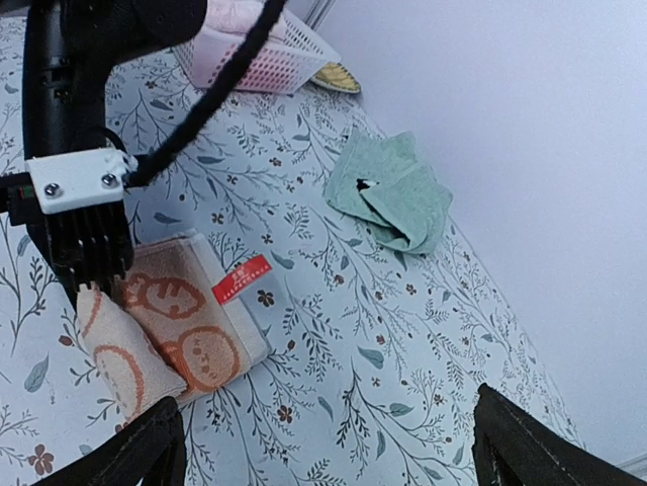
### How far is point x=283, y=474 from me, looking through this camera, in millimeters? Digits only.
215

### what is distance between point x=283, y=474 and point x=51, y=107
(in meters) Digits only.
0.285

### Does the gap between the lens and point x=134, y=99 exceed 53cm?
no

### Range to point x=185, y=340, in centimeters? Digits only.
22.0

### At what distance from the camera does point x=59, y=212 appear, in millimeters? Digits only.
103

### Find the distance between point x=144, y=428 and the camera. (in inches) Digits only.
2.8

